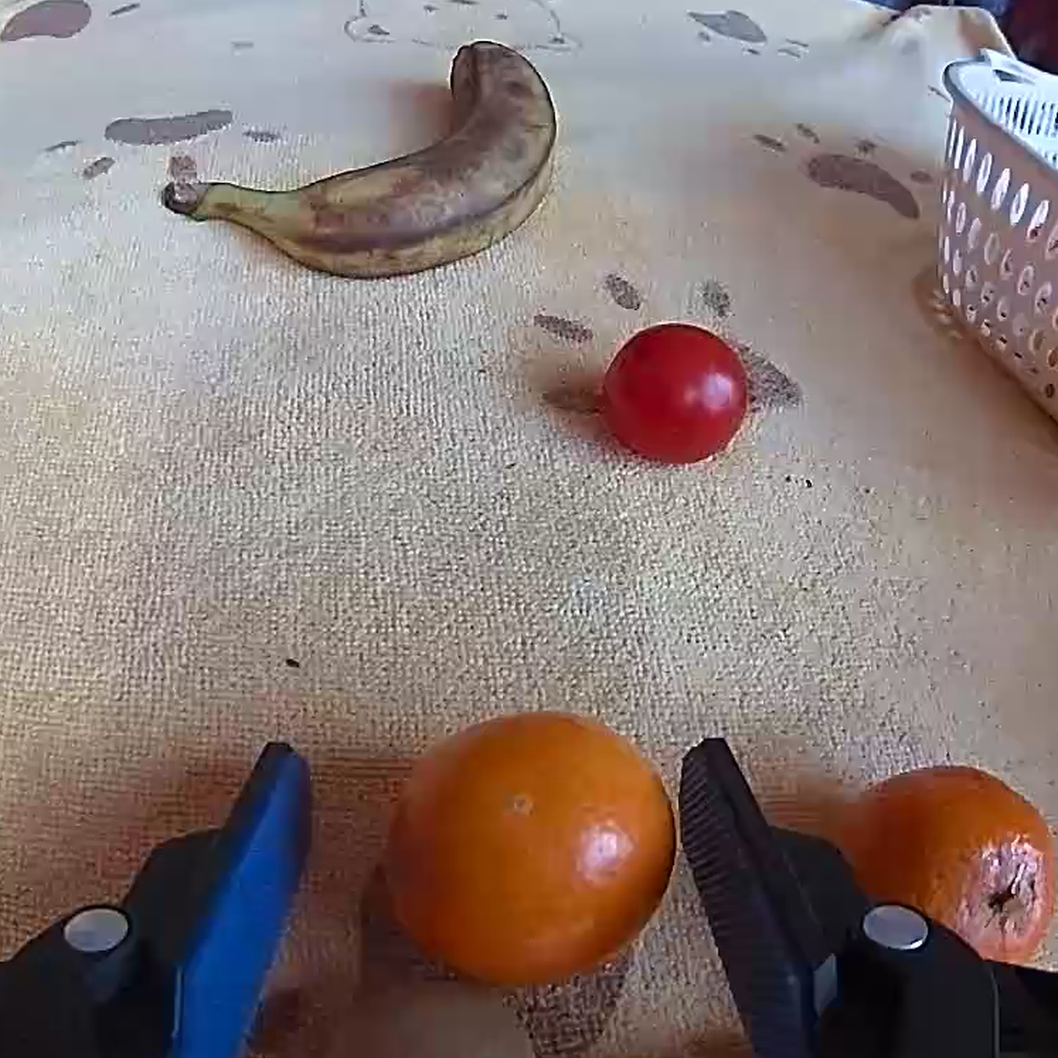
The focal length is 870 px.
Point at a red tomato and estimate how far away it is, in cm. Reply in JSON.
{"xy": [673, 394], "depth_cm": 17.1}
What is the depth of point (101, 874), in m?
0.12
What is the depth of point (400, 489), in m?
0.17
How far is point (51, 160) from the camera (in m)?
0.23
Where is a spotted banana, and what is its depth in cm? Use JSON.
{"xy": [411, 197], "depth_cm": 19.9}
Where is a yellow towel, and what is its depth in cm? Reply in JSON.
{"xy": [7, 594], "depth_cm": 14.3}
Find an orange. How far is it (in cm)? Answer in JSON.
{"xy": [530, 847], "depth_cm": 9.3}
